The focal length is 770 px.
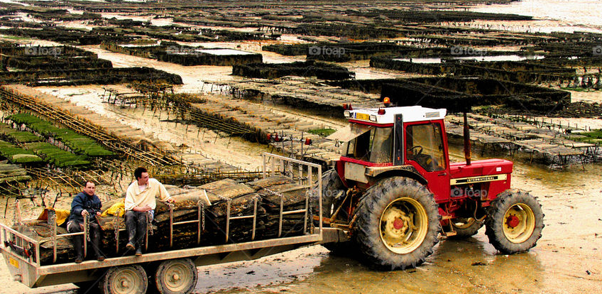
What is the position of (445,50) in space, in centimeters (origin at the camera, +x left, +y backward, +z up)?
(-1118, -5971, 750)

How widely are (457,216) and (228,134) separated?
1439 cm

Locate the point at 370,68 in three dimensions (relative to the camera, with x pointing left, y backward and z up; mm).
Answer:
(-4544, -50219, 5097)

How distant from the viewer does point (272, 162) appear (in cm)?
1282

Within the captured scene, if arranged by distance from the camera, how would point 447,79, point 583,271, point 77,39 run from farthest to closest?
point 77,39
point 447,79
point 583,271

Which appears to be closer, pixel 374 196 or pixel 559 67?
pixel 374 196

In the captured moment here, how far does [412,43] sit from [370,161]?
5955cm

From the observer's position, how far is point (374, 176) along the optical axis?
11.6m

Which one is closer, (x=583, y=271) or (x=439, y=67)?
(x=583, y=271)

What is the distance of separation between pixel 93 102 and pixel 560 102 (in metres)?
20.3

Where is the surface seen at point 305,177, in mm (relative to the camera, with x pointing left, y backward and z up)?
(-79, -13141, -524)

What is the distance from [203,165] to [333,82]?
805 inches

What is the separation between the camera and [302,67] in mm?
45694

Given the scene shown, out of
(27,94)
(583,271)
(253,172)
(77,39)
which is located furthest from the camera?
(77,39)

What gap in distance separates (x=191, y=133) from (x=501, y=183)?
15581mm

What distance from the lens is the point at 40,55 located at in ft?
176

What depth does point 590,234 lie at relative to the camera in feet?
47.4

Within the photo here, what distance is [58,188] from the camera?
18781 mm

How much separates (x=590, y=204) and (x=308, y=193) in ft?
29.1

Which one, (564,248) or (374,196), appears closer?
(374,196)

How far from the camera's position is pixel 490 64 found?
47.2 m

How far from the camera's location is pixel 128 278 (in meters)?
10.2

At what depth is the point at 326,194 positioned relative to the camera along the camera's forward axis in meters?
12.2
